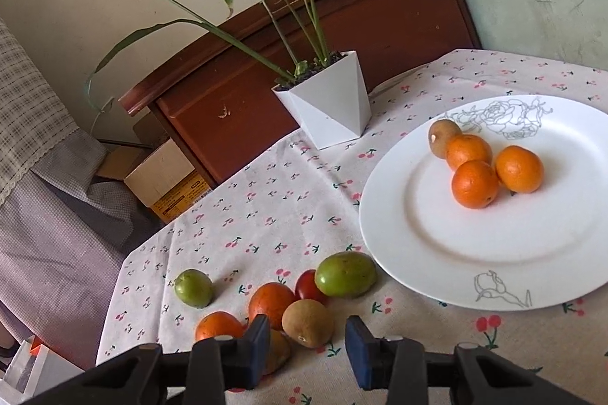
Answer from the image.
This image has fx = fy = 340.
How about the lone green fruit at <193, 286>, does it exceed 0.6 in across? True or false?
True.

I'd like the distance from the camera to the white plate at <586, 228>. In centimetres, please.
About 13.5 cm.

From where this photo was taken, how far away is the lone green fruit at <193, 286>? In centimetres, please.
About 25.4 cm.

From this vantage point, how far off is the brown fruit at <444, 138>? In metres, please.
About 0.220 m.

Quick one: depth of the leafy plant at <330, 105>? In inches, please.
About 12.9 in.

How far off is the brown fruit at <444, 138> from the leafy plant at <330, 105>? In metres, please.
About 0.144 m.

